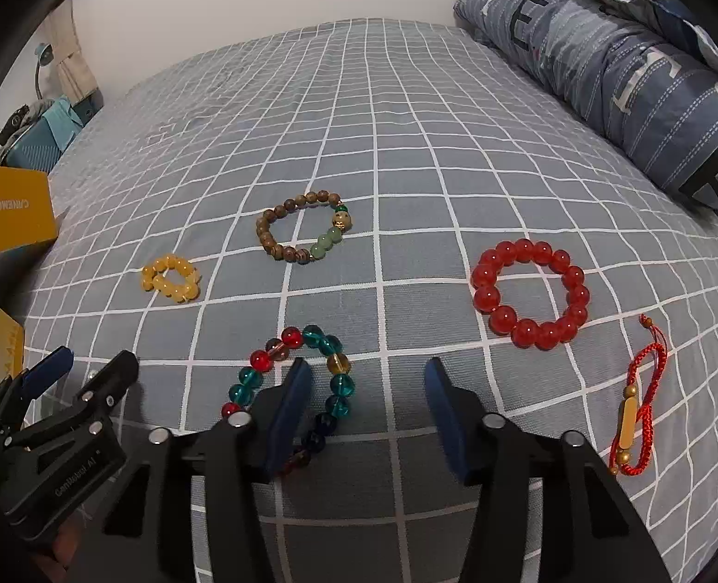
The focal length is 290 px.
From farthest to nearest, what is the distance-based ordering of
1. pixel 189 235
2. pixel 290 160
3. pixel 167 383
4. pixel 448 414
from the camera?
1. pixel 290 160
2. pixel 189 235
3. pixel 167 383
4. pixel 448 414

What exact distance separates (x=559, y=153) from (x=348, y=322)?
297 mm

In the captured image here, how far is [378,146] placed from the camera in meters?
0.23

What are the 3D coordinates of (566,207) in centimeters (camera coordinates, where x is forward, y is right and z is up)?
(17.3, 16.3, 6.7)

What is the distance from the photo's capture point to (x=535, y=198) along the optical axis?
18.1 centimetres

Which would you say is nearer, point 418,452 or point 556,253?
point 418,452

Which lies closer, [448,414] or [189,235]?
[448,414]

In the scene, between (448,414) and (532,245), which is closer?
(448,414)

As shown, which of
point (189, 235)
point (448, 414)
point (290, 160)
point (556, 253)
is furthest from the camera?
point (290, 160)

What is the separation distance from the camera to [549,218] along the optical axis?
16.7cm

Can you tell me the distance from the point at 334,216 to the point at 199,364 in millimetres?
114

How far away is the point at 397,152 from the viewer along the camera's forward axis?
225 mm

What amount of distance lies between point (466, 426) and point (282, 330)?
91 mm

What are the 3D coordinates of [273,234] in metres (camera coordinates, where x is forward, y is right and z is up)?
(0.173, -0.054, 0.036)

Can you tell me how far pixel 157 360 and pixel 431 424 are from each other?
14.5 centimetres

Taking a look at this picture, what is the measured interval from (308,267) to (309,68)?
1.763 feet

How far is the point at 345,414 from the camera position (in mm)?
110

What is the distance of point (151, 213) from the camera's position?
21.1cm

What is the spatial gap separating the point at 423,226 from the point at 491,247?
0.04m

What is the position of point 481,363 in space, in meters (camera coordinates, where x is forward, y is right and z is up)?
(0.118, 0.056, -0.033)

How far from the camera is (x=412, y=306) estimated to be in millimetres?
137

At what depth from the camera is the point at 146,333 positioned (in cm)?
13.7

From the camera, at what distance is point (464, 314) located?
13.3 centimetres
